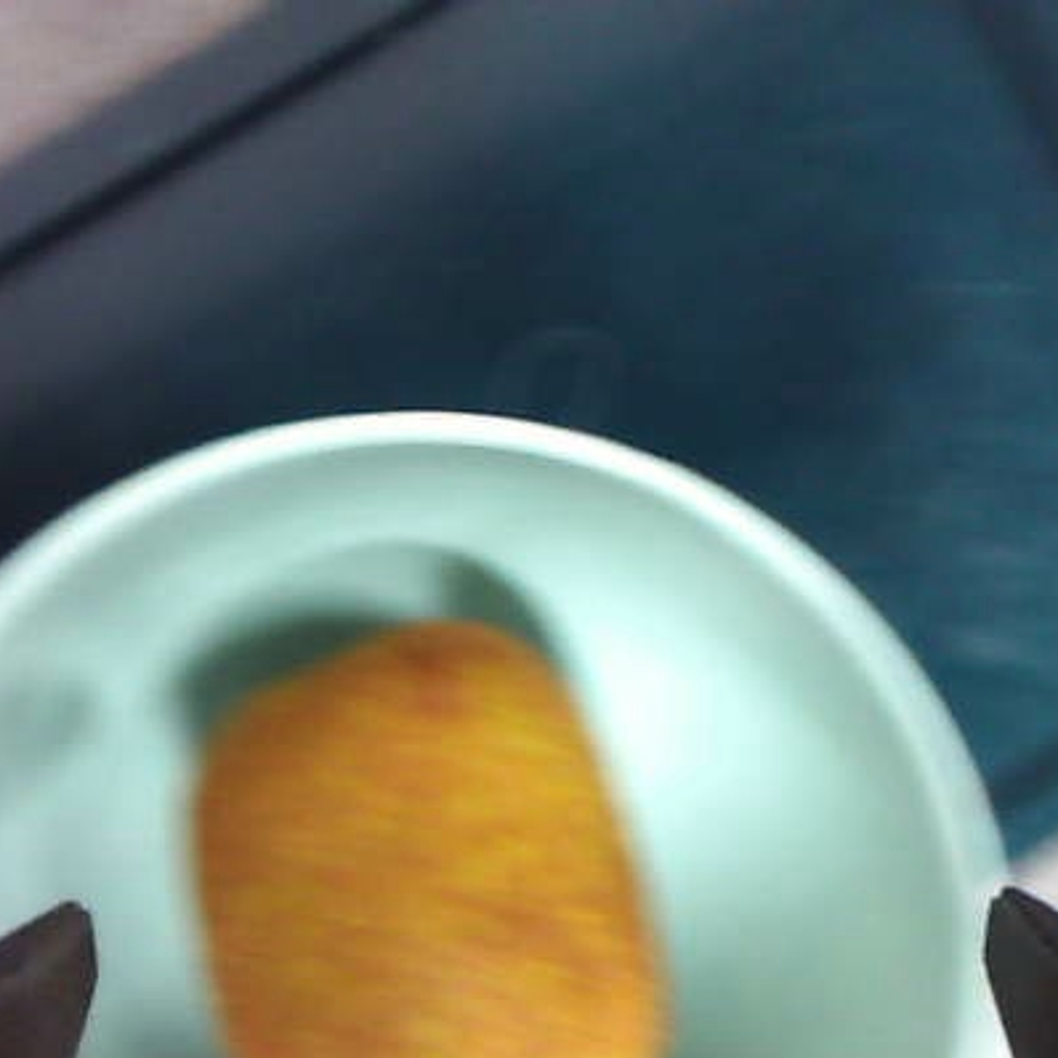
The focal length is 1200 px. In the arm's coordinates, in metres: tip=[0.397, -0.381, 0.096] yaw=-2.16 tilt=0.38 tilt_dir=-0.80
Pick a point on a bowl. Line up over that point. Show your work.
Bowl: at (796, 785)
Going straight down, the gripper lands at: (541, 891)
Gap right in the picture ~ 0.034 m
Gap up in the picture ~ 0.012 m
Picture right, in the arm's axes = (cos(yaw), sin(yaw)) = (cos(-2.16), sin(-2.16)) = (-0.556, -0.831)
Picture up, in the arm's axes = (-sin(yaw), cos(yaw)) = (0.831, -0.556)
Move = gap right * picture right + gap up * picture up = 0.034 * (-0.556, -0.831) + 0.012 * (0.831, -0.556) = (-0.009, -0.035) m
Goal = tip + move = (0.397, -0.381) + (-0.009, -0.035) = (0.388, -0.416) m
Distance to move = sqrt((-0.009)**2 + (-0.035)**2) = 0.036 m
Lined up to begin with (within 0.02 m)? 0.036 >= 0.02, so no
